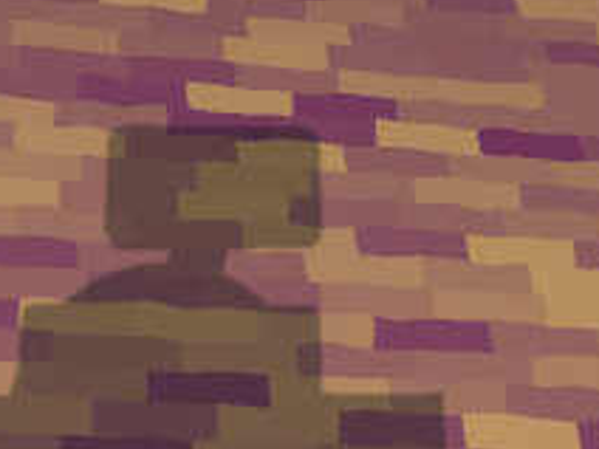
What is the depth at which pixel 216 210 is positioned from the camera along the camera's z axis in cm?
45.9

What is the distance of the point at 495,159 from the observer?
1.624 ft

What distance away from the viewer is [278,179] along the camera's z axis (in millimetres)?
471

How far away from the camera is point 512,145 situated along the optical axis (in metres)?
0.501

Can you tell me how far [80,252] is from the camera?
1.439 ft
